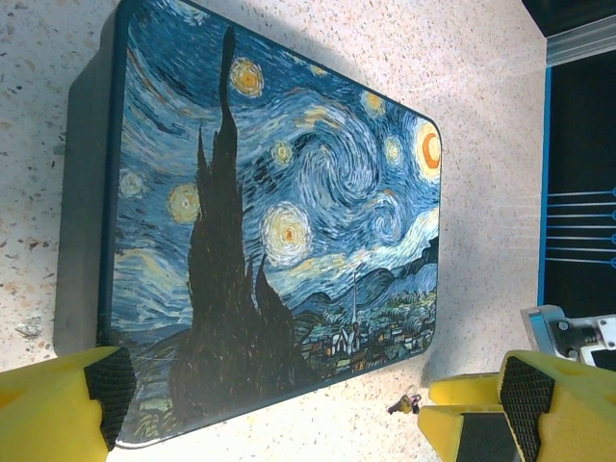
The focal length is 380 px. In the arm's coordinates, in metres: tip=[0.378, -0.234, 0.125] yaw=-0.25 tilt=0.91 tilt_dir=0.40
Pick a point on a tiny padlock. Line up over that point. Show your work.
Tiny padlock: at (406, 404)
Where the gripper would land: (228, 339)
Gap right in the picture ≈ 0.227 m
Gap up in the picture ≈ -0.112 m
Picture right, in the arm's axes = (cos(yaw), sin(yaw)) = (cos(-0.25), sin(-0.25)) = (0.969, -0.247)
Picture up, in the arm's axes = (-sin(yaw), cos(yaw)) = (0.247, 0.969)
Move = gap right × picture right + gap up × picture up = 0.227 × (0.969, -0.247) + (-0.112) × (0.247, 0.969) = (0.192, -0.165) m
Target = tip + move = (0.378, -0.234) + (0.192, -0.165) = (0.570, -0.399) m
Distance to move = √(0.192² + (-0.165)²) = 0.253 m
Lined up before the move (within 0.02 m)? 0.253 ≥ 0.02, so no
